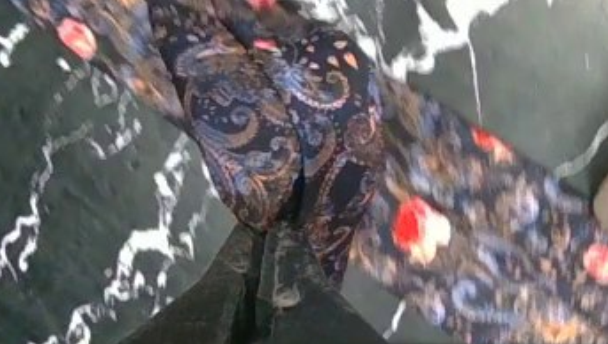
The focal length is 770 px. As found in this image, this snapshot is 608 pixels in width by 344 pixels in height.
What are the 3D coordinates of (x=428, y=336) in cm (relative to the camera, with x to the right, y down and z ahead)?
(4.2, 5.5, 25.9)

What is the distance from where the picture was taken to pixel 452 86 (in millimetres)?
234

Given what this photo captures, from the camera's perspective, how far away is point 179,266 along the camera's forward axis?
10.52 inches

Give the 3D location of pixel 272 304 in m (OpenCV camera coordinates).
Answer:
(-0.004, 0.017, 0.099)

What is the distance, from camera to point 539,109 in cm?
23.1

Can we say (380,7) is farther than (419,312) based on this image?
No

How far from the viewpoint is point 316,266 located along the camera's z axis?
0.115 meters

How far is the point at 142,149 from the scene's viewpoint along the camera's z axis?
25.7 cm

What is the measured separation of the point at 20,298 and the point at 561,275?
18.9 centimetres

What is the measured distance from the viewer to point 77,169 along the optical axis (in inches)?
10.34

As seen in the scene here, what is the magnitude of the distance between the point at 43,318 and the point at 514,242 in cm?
17.0

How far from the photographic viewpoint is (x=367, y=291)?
257 millimetres

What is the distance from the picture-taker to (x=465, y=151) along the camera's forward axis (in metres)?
0.237

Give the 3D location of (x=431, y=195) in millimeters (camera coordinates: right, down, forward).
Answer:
(40, 7, 243)

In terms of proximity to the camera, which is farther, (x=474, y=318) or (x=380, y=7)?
(x=474, y=318)

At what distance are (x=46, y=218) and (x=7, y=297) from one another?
3.7 centimetres

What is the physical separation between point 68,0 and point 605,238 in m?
0.183

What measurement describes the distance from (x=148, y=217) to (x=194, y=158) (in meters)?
0.028

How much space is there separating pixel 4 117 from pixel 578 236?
193 millimetres

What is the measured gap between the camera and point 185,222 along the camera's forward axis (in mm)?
262
